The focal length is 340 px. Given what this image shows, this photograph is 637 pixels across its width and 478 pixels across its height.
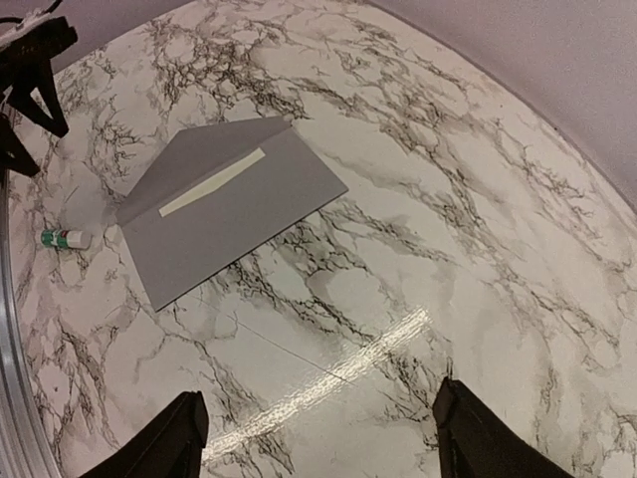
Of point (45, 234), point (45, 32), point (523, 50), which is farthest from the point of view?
point (523, 50)

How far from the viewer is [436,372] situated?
25.2 cm

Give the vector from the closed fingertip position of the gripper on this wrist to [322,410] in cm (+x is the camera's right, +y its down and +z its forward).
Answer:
(0.9, 8.4, 15.2)

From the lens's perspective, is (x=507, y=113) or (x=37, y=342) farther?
(x=507, y=113)

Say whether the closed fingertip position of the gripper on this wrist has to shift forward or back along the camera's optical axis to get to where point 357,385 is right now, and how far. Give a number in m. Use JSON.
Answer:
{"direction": "forward", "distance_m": 0.159}

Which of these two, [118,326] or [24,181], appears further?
[24,181]

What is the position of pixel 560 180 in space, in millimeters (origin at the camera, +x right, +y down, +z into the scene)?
(301, -67, 333)

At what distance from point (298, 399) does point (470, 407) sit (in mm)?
202

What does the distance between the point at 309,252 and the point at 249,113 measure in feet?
0.67

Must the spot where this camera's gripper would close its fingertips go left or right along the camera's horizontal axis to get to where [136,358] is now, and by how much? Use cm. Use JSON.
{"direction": "left", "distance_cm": 15.7}

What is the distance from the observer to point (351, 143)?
0.37 metres

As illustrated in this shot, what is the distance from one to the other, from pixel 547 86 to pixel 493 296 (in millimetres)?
328

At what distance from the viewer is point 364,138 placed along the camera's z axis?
1.217 ft

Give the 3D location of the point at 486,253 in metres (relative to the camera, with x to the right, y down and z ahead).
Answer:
(0.167, 0.016, 0.298)

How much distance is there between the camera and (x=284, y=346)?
0.890 feet

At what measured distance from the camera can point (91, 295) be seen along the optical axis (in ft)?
0.98

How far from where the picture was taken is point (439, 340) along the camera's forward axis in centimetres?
26.5

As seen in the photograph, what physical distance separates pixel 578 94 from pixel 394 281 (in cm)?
36.7

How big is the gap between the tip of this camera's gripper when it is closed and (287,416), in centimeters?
17.6

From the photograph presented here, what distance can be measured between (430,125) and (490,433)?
1.228 ft

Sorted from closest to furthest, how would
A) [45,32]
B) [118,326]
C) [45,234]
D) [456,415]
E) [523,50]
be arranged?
[456,415]
[45,32]
[118,326]
[45,234]
[523,50]

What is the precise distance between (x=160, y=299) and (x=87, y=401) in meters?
0.13

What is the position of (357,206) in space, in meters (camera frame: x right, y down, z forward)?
(0.046, -0.029, 0.329)

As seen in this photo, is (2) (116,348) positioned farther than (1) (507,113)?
No

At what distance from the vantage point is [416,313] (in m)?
0.28

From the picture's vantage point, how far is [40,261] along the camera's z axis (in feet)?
1.06

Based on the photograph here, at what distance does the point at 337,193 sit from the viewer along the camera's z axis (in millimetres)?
336
